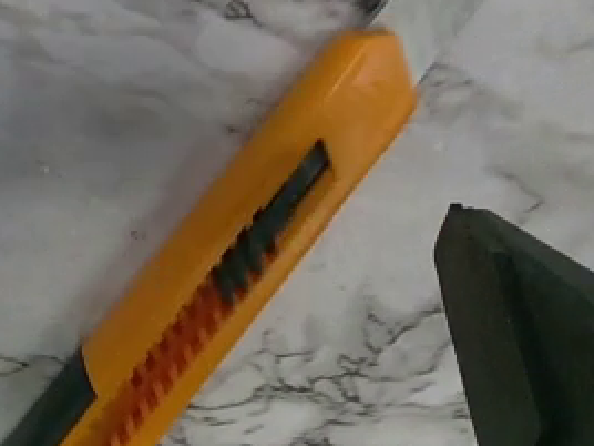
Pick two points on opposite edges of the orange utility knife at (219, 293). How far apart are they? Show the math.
True span ~ 2.3 cm
Endpoints: (163, 248), (251, 319)
Span in the image = sqrt((251 - 163)**2 + (319 - 248)**2) = 113 px
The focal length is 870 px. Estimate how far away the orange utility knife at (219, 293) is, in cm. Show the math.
Distance from the camera = focal length * true span / span in the image = 870 * 2.3 / 113 = 17.7 cm
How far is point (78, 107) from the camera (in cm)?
17.2
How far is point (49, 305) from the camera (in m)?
0.184
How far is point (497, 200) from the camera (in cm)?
20.1
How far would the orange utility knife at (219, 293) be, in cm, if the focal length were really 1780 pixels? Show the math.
Distance from the camera = focal length * true span / span in the image = 1780 * 2.3 / 113 = 36.2 cm
